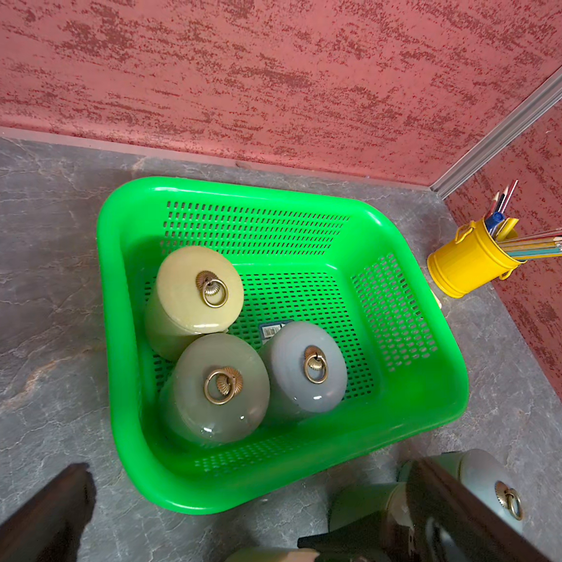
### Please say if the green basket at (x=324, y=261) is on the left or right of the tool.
right

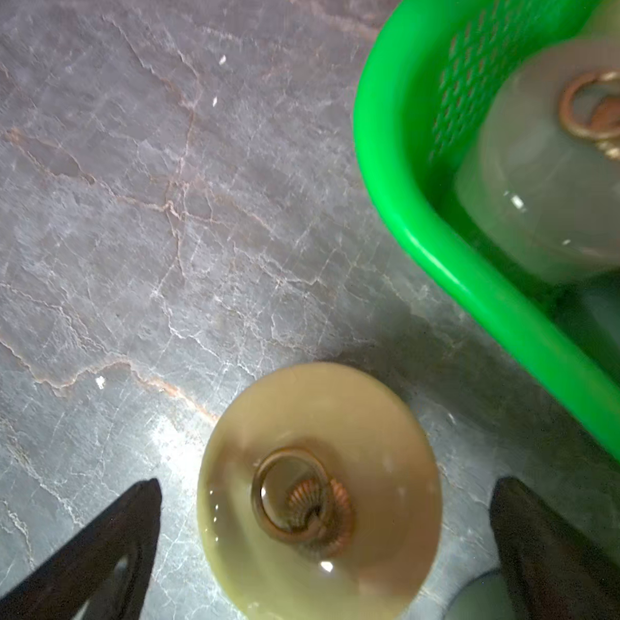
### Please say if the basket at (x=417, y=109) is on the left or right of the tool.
right

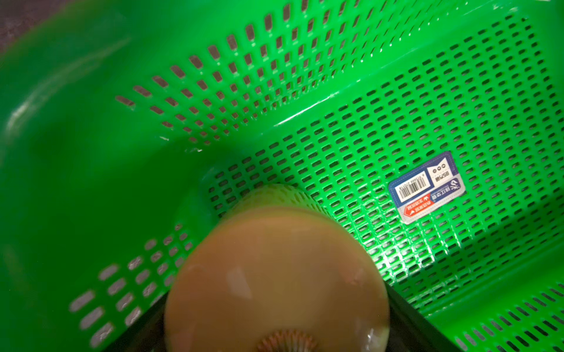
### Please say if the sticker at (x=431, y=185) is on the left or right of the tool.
right

